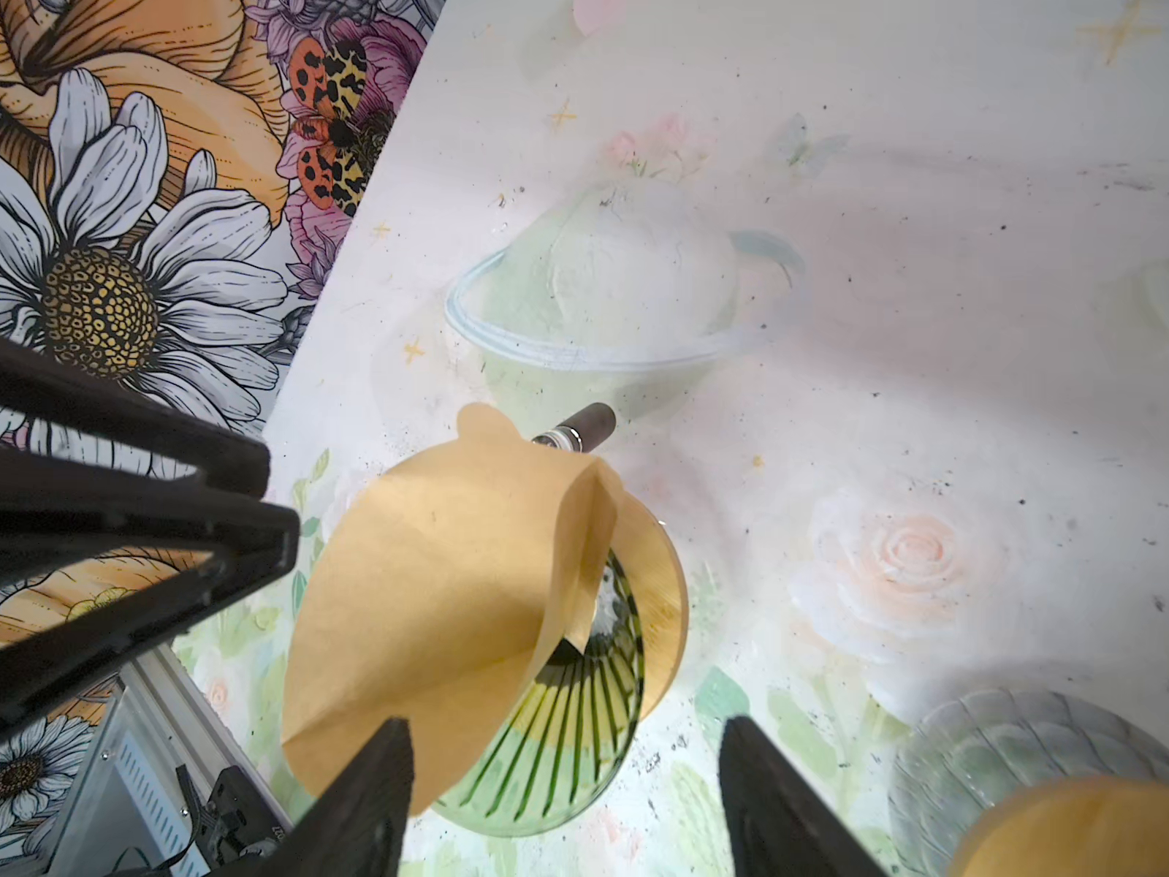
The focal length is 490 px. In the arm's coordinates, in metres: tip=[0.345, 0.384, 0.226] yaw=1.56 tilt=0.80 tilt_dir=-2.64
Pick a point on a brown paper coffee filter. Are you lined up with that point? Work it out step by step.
Brown paper coffee filter: at (1102, 826)
Going straight down, the gripper lands at: (677, 667)
Gap right in the picture: about 0.112 m
Gap up in the picture: about -0.033 m
Picture right, in the arm's axes = (cos(yaw), sin(yaw)) = (cos(1.56), sin(1.56)) = (0.011, 1.000)
Picture up, in the arm's axes = (-sin(yaw), cos(yaw)) = (-1.000, 0.011)
Move = gap right * picture right + gap up * picture up = 0.112 * (0.011, 1.000) + (-0.033) * (-1.000, 0.011) = (0.034, 0.112) m
Goal = tip + move = (0.345, 0.384) + (0.034, 0.112) = (0.379, 0.496) m
Length of the move = sqrt(0.034^2 + 0.112^2) = 0.117 m
Lined up (within 0.02 m)? 0.117 >= 0.02, so no
